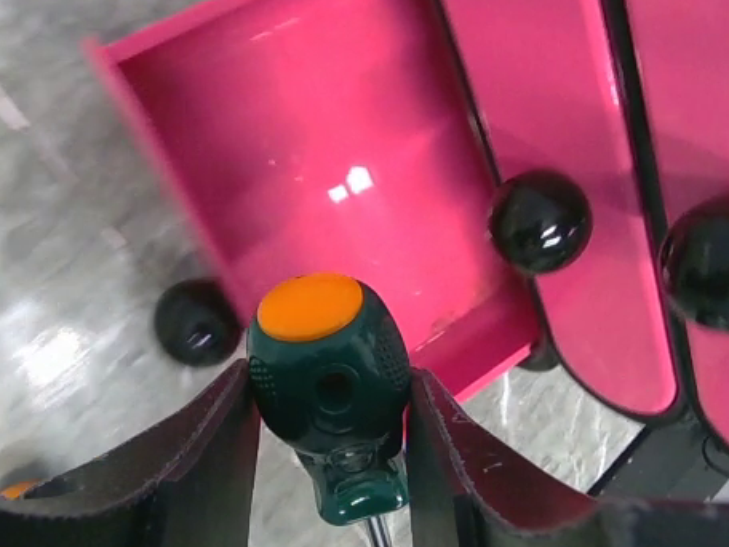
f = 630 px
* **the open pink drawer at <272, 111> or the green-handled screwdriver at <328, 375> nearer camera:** the green-handled screwdriver
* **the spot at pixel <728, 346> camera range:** 0.170 metres
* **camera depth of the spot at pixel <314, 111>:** 0.226 metres
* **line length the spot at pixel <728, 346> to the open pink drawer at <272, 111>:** 0.159 metres
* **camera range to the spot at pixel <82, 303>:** 0.210 metres
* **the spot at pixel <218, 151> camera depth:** 0.214 metres
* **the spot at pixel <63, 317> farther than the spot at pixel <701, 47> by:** 0.080 metres
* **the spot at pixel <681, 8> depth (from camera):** 0.126 metres
